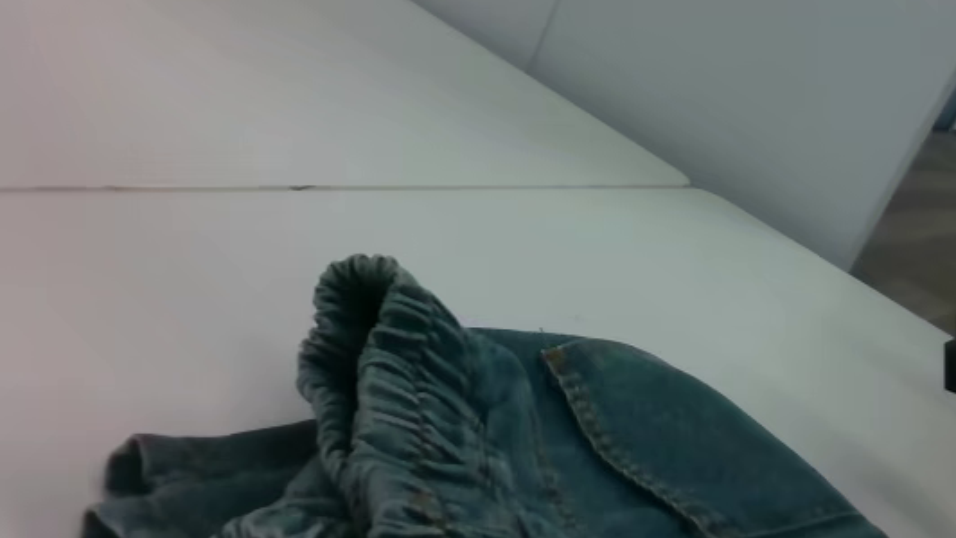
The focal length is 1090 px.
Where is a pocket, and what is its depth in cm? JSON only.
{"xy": [672, 436], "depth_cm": 44.7}
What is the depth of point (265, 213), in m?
0.55
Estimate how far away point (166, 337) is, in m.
0.42
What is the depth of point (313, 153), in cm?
65.9
